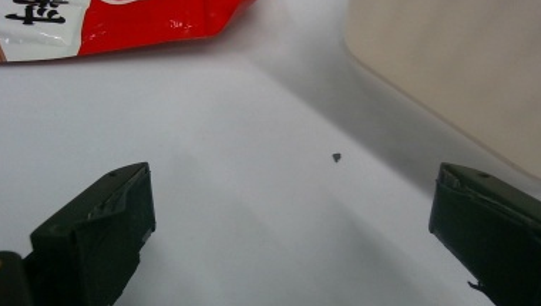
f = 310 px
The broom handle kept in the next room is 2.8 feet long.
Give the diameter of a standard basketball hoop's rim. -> A standard basketball hoop's rim is 18 inches (about 46 cm) in diameter.
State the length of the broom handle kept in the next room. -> The broom handle is 2.8 feet long.
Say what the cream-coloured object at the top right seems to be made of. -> Plastic, by the look of it
How far does the white bin located at 460,66 lie from the point of view of this shot? Round it. -> 12 centimetres
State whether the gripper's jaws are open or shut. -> Open
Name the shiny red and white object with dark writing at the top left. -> A packet
